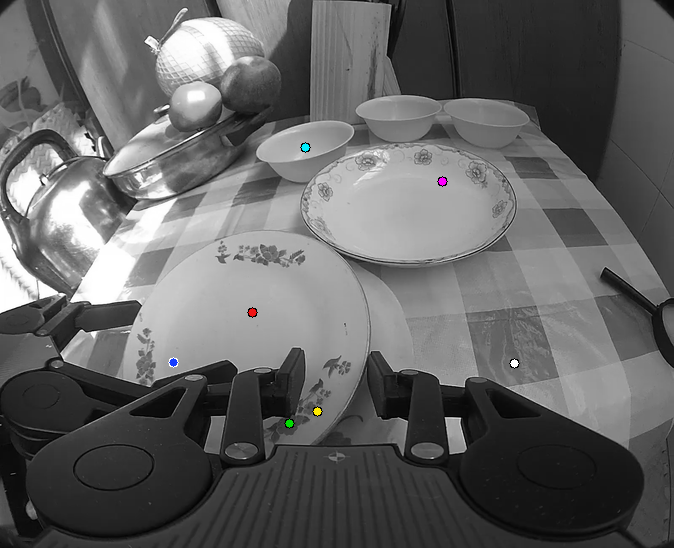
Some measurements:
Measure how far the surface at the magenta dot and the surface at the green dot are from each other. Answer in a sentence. The distance of the surface at the magenta dot from the surface at the green dot is about 259 millimeters.
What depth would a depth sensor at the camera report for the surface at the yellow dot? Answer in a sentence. From the lens, the surface at the yellow dot is about 129 millimeters away.
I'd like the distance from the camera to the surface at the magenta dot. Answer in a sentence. The surface at the magenta dot has a depth from the camera of 286 millimeters.
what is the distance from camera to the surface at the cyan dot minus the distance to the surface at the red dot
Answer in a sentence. The surface at the cyan dot sits deeper in the scene than the surface at the red dot, by 191 millimeters.
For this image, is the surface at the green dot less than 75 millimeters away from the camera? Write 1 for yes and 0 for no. 0
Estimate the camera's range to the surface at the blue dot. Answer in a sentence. Measured from the camera, the surface at the blue dot is 164 millimeters away.
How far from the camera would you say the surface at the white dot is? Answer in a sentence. Relative to the camera, the surface at the white dot sits at a depth of 166 millimeters.
